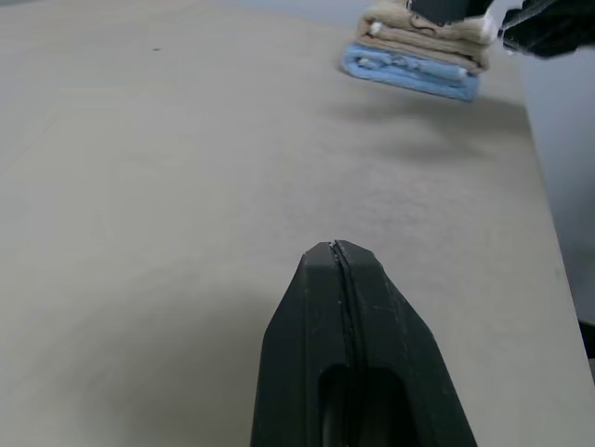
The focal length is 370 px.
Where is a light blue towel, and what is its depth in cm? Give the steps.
Location: (414, 74)
Edge pixels: (342, 57), (478, 87)
Size in pixels = sqrt((478 - 342)^2 + (87 - 57)^2) = 139 px
Physical size: about 16.3 cm
Distance from the camera = focal length * physical size / size in pixels = 370 * 16.3 / 139 = 43.4 cm
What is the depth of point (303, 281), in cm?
7.4
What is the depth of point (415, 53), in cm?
42.0
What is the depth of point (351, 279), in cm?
7.3
